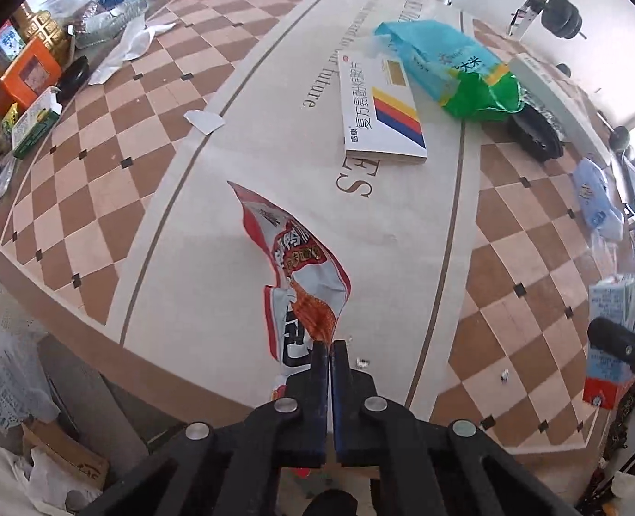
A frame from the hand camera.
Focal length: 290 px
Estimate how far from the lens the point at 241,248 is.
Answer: Estimated at 0.221 m.
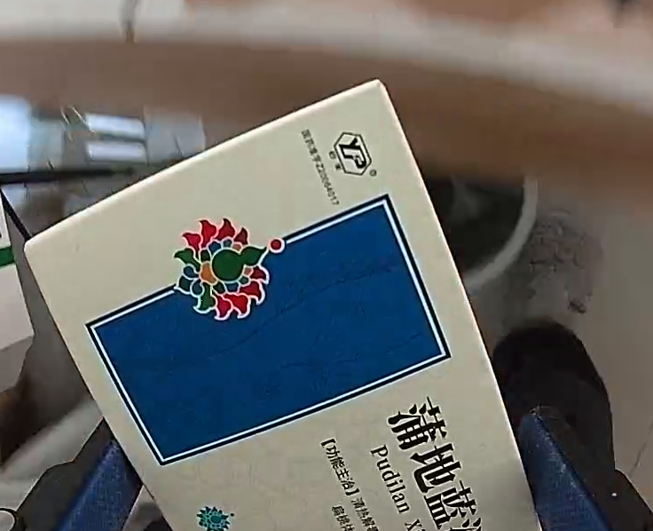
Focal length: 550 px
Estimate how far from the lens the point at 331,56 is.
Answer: Estimated at 0.134 m.
